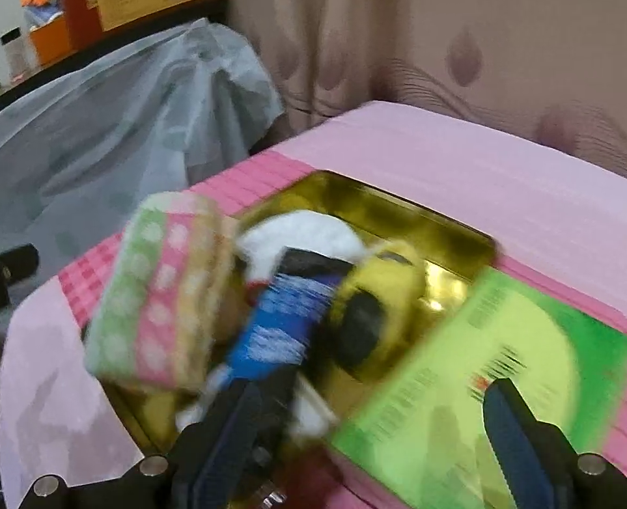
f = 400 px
depth from camera for the flat green packet at (471, 379) The flat green packet at (471, 379) is at a depth of 14.5 centimeters.
Please tell me whether the blue drink pouch at (276, 334) or the shiny gold tray at (442, 223) is farther from the camera. Between the blue drink pouch at (276, 334) and the shiny gold tray at (442, 223), the more distant from the lens is the shiny gold tray.
From the camera, how far is the striped spotty towel at (159, 295)? Looking through the camera, the striped spotty towel at (159, 295) is about 22.0 centimeters away.
Distance of the surface at (372, 365) from the lens? Looking through the camera, the surface at (372, 365) is about 22.3 centimeters away.
What is the distance between the camera and the surface at (40, 224)? The distance between the lens and the surface at (40, 224) is 66.0 centimeters.
How much farther off is the yellow soft toy at (374, 308) than the surface at (443, 468)? Relative to the surface at (443, 468), the yellow soft toy at (374, 308) is further back by 11.0 centimeters.
Where along the depth axis is the surface at (81, 412), counting from the camera? Relative to the camera, the surface at (81, 412) sits at a depth of 23.2 centimeters.
Say the depth of the surface at (392, 368). In this image, the depth of the surface at (392, 368) is roughly 22.6 centimeters.
